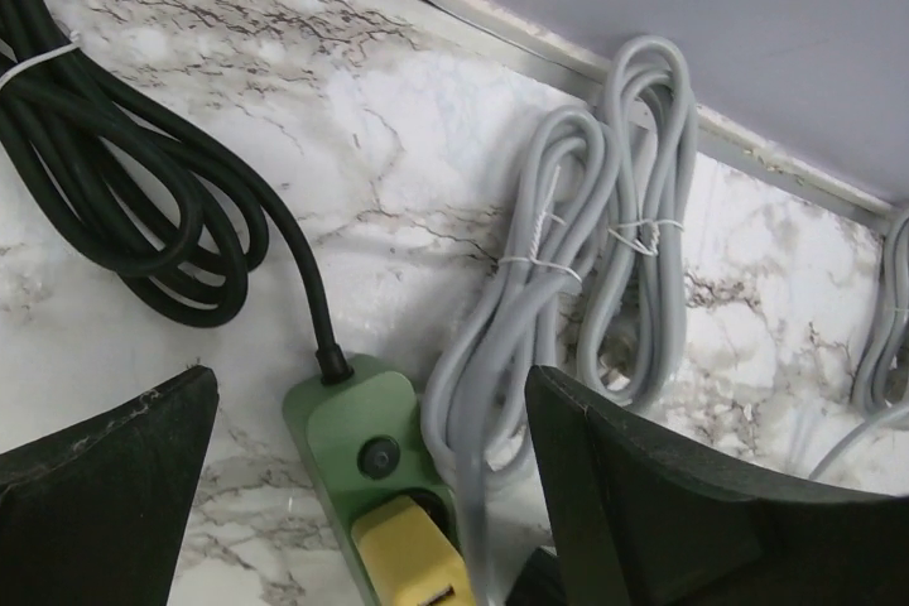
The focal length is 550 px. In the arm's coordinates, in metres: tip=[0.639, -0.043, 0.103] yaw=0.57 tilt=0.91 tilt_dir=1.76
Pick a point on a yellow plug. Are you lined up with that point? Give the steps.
Yellow plug: at (412, 561)
Spot straight below the gripper: (294, 348)
Error right in the picture ≈ 0.018 m
Error up in the picture ≈ -0.060 m
Picture right, in the arm's axes = (cos(yaw), sin(yaw)) = (cos(0.57), sin(0.57)) = (0.842, 0.540)
Picture up, in the arm's axes = (-sin(yaw), cos(yaw)) = (-0.540, 0.842)
Move = error right × picture right + error up × picture up = 0.018 × (0.842, 0.540) + (-0.060) × (-0.540, 0.842) = (0.048, -0.041) m
Goal = tip + move = (0.639, -0.043) + (0.048, -0.041) = (0.687, -0.084) m
Distance to move = √(0.048² + (-0.041)²) = 0.063 m
Lined up (within 0.02 m)? 0.063 ≥ 0.02, so no
